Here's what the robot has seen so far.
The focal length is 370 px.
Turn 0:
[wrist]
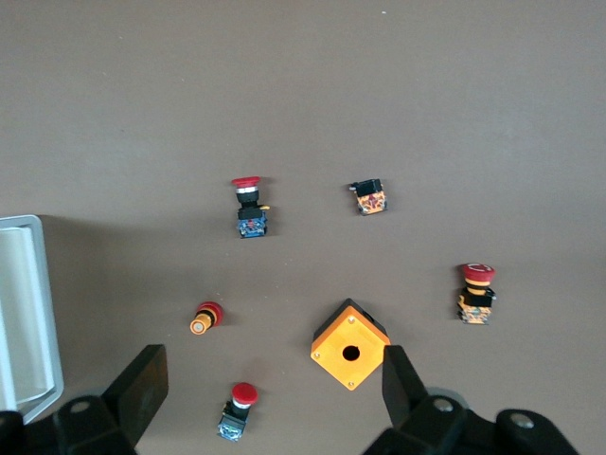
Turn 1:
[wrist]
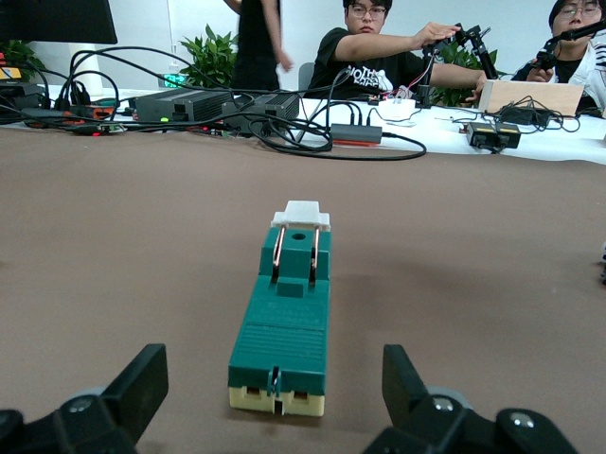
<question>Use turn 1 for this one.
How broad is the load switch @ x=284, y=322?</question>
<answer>4.2 cm</answer>
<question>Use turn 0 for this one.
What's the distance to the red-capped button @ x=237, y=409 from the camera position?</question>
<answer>52.1 cm</answer>
